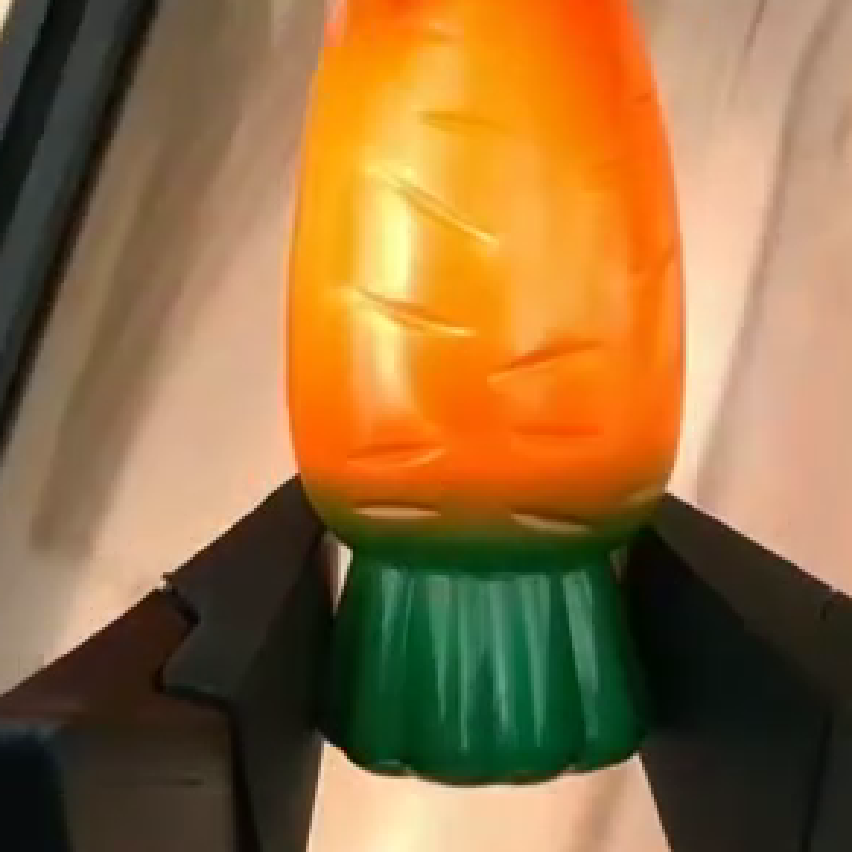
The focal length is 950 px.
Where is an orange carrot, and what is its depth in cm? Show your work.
Pixel: (479, 252)
Opposite edges: (290, 303), (681, 303)
Size in pixels = 681 - 290 = 391 px
True size ≈ 3.4 cm
Depth = focal length × true size / size in pixels = 950 × 3.4 / 391 = 8.3 cm
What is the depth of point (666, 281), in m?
0.081
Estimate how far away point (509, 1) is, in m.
0.080
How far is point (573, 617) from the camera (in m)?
0.081
